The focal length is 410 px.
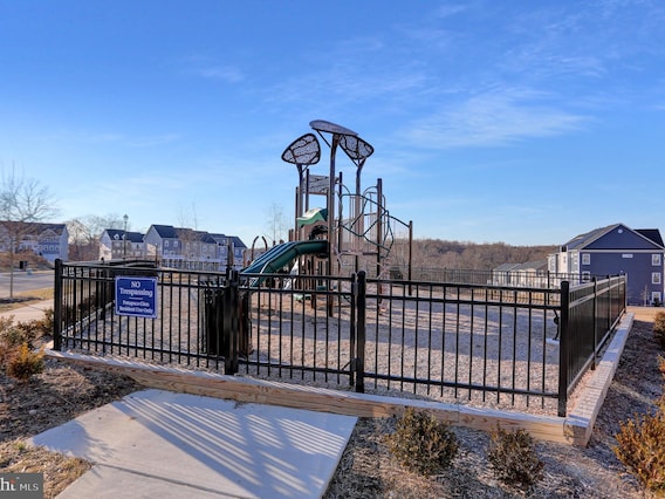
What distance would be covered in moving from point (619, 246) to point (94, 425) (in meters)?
41.0

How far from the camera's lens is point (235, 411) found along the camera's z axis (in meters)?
4.23

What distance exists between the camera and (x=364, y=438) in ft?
12.0

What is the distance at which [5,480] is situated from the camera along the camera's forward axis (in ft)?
9.69

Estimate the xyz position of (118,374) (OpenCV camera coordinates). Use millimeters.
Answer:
(-2606, 1521, 5023)

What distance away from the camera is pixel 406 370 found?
551 cm

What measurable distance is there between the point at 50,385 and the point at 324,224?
8.68 m

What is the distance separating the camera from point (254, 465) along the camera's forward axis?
3175 millimetres

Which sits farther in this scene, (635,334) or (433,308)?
(433,308)

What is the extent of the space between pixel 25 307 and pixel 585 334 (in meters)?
14.7

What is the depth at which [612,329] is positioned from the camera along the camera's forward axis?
25.9 feet

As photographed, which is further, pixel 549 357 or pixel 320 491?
pixel 549 357

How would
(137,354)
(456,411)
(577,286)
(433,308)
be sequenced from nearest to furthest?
(456,411) → (577,286) → (137,354) → (433,308)

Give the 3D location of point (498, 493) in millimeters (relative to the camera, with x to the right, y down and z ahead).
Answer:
(1167, 1718, 2866)

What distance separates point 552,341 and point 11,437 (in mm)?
7899

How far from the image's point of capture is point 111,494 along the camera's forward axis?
2786mm

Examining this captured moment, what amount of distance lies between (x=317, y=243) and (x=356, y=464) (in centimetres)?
771

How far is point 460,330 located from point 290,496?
20.8 feet

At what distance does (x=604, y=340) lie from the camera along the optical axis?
658 cm

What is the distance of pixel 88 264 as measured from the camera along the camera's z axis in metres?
5.81

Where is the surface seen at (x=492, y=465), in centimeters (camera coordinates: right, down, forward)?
(125, 168, 317)

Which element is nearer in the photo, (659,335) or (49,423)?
(49,423)

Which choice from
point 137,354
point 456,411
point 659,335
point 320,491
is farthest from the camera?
point 659,335
